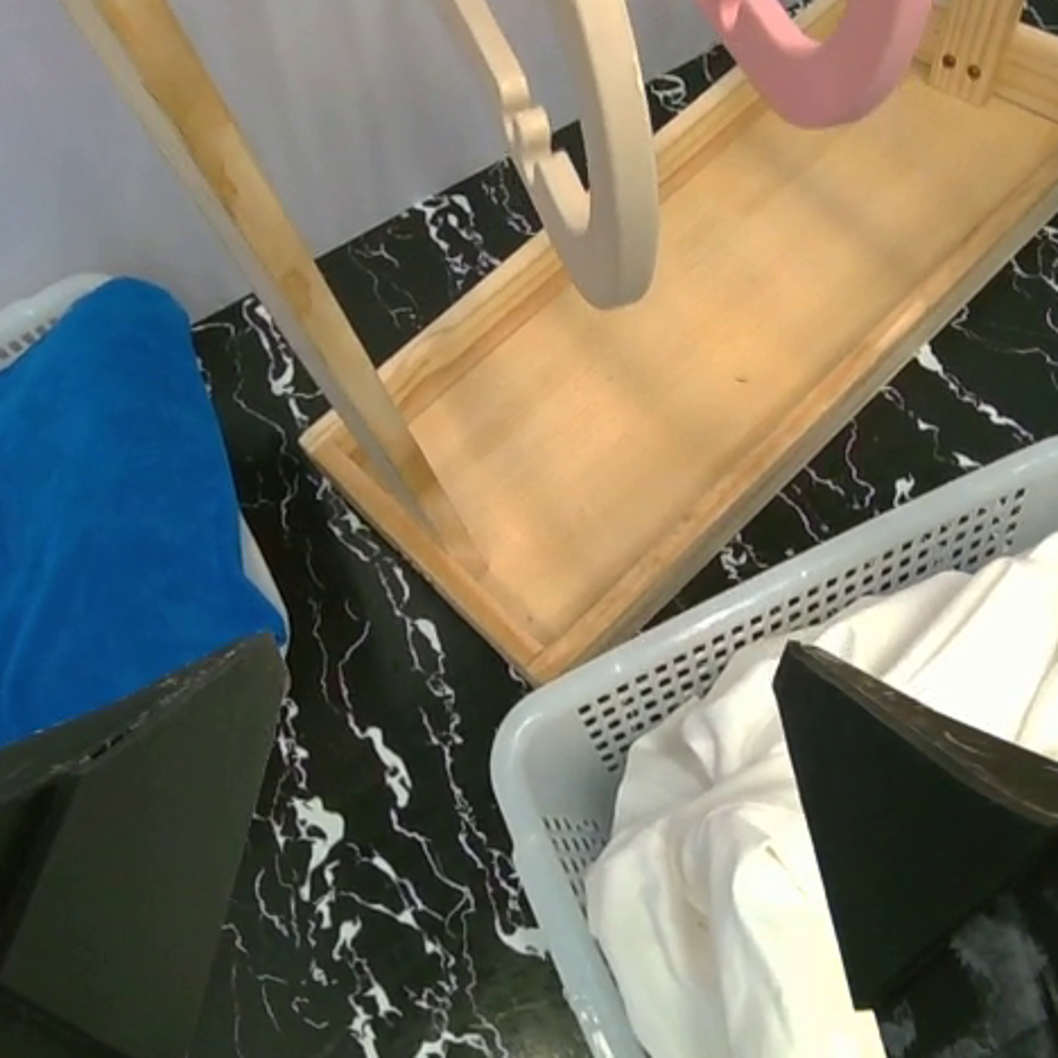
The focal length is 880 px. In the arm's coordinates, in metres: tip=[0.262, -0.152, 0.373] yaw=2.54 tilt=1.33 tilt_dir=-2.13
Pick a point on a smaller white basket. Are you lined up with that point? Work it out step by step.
Smaller white basket: at (559, 758)
Spot straight below the gripper: (627, 853)
Offset right in the image ≈ -0.035 m
Offset up in the image ≈ 0.050 m
Image right, in the arm's axes = (cos(yaw), sin(yaw)) = (cos(2.54), sin(2.54)) = (-0.824, 0.566)
Image up, in the arm's axes = (-sin(yaw), cos(yaw)) = (-0.566, -0.824)
Move = offset right * image right + offset up * image up = -0.035 * (-0.824, 0.566) + 0.050 * (-0.566, -0.824) = (0.001, -0.061) m
Target = tip + move = (0.262, -0.152) + (0.001, -0.061) = (0.263, -0.213) m
Length of the move = sqrt(0.001^2 + (-0.061)^2) = 0.061 m
Lined up (within 0.02 m)? 0.061 >= 0.02, so no
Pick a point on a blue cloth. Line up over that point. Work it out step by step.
Blue cloth: at (25, 559)
Spot straight below the gripper: (627, 853)
Offset right in the image ≈ -0.319 m
Offset up in the image ≈ 0.153 m
Image right, in the arm's axes = (cos(yaw), sin(yaw)) = (cos(2.54), sin(2.54)) = (-0.824, 0.566)
Image up, in the arm's axes = (-sin(yaw), cos(yaw)) = (-0.566, -0.824)
Move = offset right * image right + offset up * image up = -0.319 * (-0.824, 0.566) + 0.153 * (-0.566, -0.824) = (0.176, -0.307) m
Target = tip + move = (0.262, -0.152) + (0.176, -0.307) = (0.438, -0.459) m
Length of the move = sqrt(0.176^2 + (-0.307)^2) = 0.354 m
Lined up to begin with (within 0.02 m)? 0.354 >= 0.02, so no
